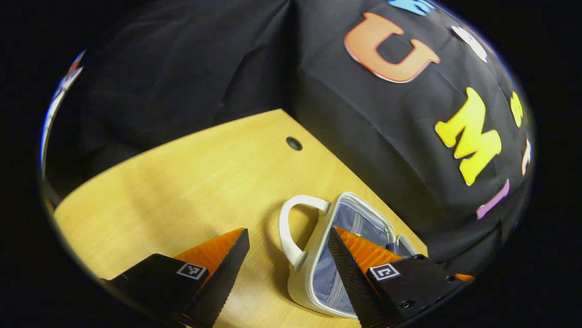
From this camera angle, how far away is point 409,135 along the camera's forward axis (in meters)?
0.420

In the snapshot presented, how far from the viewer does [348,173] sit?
50.9 centimetres

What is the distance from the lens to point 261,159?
30.5 cm

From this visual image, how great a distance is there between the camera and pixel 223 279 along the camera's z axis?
0.224 ft

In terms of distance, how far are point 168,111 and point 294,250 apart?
0.582 meters

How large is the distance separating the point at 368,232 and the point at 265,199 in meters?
0.229

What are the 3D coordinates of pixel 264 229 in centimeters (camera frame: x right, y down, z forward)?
(-3.7, 10.2, 20.9)

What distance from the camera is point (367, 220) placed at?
1.041 feet

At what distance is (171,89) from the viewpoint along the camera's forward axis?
1.178 feet

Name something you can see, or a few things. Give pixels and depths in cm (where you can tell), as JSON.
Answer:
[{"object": "open suitcase", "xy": [325, 264]}, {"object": "wooden table", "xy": [196, 192], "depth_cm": 18.3}]

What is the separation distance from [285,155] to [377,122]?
0.322 m

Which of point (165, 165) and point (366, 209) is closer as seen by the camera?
point (165, 165)

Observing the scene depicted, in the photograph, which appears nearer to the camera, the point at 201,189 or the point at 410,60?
the point at 201,189

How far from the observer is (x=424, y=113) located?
1.210 ft

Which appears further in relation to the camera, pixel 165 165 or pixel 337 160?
pixel 337 160

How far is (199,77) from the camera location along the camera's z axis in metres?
0.389

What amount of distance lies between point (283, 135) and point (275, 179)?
7.00 inches

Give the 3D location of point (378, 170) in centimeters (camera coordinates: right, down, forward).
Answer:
(30.8, 2.5, 51.6)
